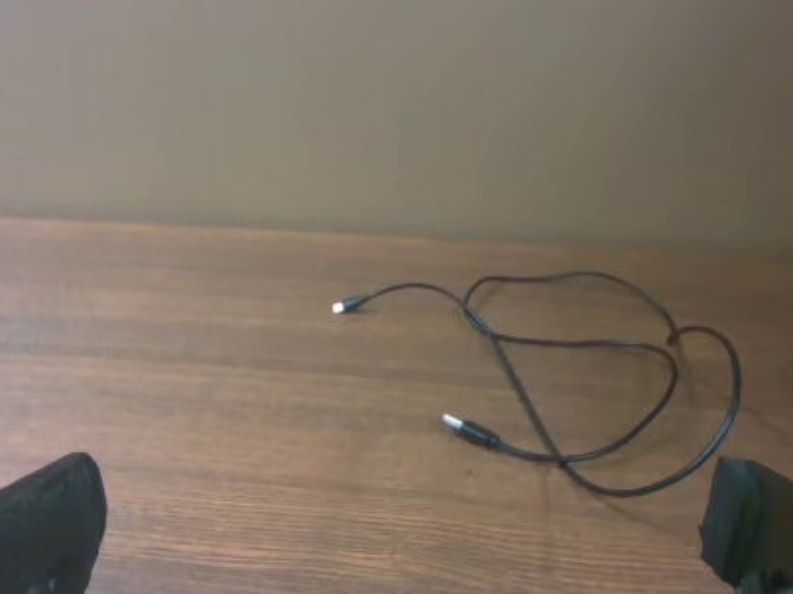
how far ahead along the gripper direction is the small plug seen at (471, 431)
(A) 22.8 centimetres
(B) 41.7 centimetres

A

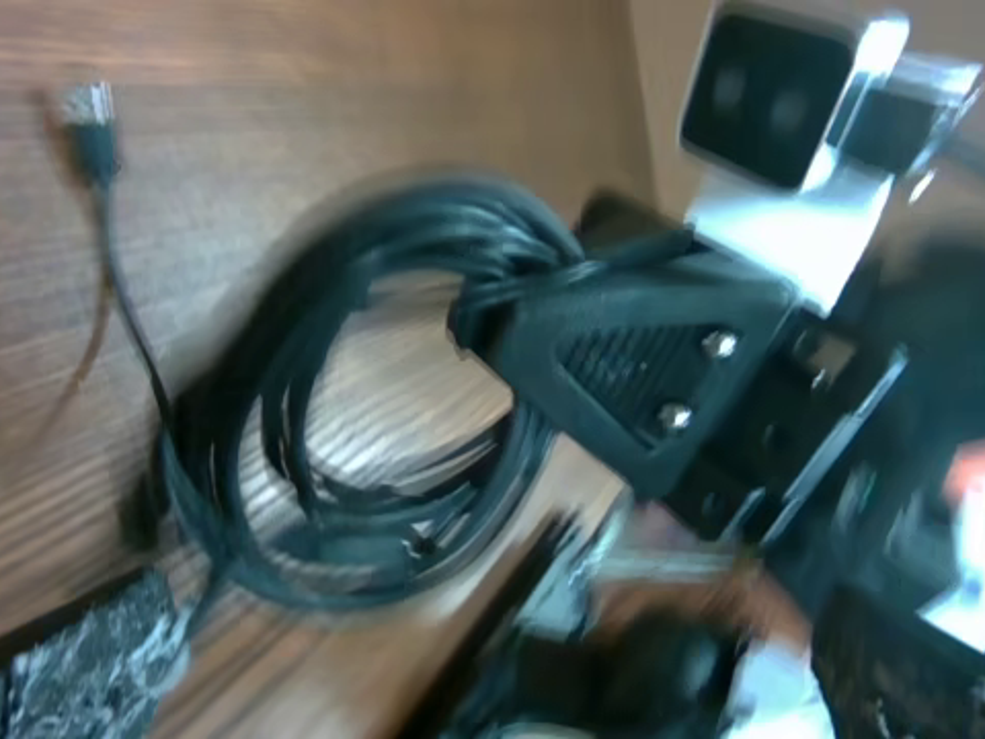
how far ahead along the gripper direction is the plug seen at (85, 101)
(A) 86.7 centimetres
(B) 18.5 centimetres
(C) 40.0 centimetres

B

